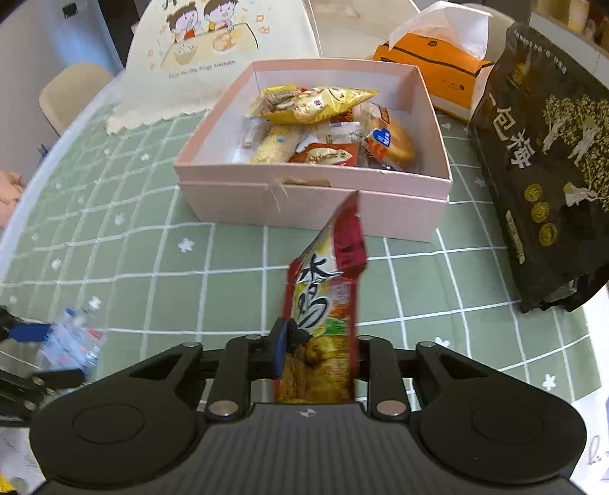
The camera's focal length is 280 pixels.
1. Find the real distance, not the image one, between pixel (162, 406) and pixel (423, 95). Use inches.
11.5
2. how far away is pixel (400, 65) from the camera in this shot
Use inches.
9.9
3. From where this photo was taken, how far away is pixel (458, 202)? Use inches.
9.0
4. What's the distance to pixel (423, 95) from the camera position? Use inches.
8.8
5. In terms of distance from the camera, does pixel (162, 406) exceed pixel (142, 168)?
no
